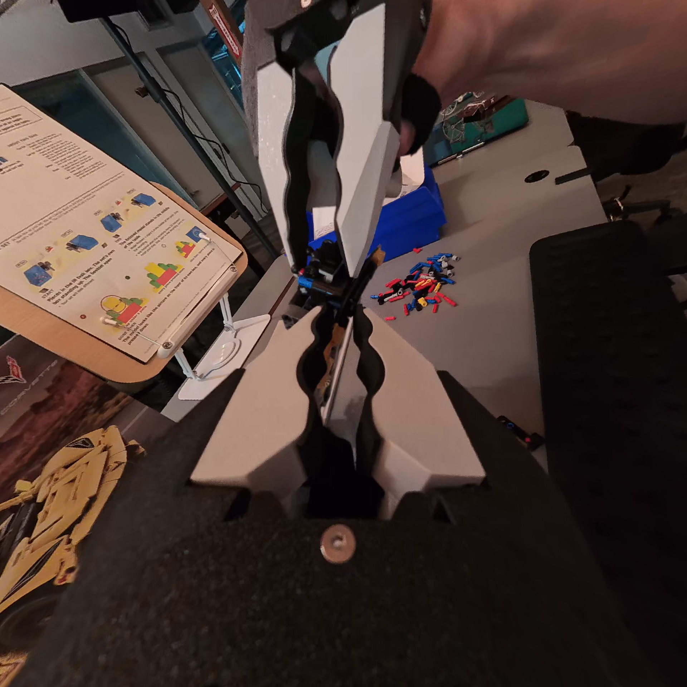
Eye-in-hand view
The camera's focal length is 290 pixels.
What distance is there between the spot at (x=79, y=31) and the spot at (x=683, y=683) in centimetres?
566.4

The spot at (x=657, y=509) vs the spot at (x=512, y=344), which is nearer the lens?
spot at (x=657, y=509)

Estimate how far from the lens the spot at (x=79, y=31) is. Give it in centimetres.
320.4

